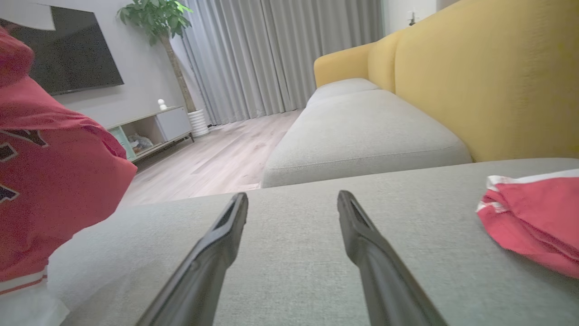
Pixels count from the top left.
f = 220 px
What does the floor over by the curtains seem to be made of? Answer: It seems to be made of pale wood or wood-look planks.
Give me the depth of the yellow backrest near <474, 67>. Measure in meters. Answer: Estimated at 0.519 m.
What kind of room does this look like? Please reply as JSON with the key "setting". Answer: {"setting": "living room"}
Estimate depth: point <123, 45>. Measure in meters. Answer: I'd say 2.456 m.
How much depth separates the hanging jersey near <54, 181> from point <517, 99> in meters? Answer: Estimated 0.221 m.
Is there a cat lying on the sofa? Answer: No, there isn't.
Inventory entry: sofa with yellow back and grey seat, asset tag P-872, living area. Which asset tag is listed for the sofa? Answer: P-872
